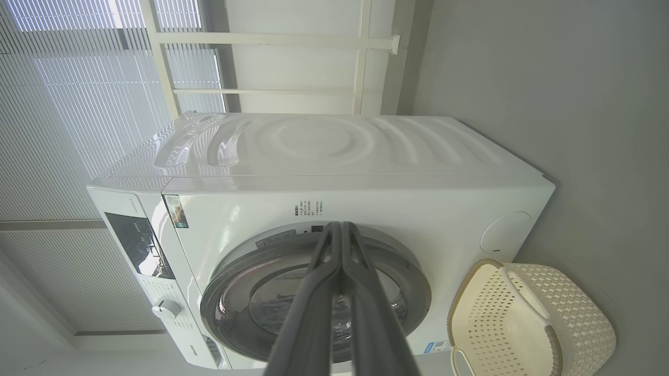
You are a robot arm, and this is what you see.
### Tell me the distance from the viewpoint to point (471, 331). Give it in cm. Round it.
About 63 cm

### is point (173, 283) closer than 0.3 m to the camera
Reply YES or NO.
NO

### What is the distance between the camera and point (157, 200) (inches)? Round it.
About 16 in

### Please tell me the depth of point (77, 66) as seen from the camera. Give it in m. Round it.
About 1.13 m

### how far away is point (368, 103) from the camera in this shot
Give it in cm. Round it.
About 134 cm

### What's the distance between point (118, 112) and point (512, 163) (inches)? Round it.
About 65 in

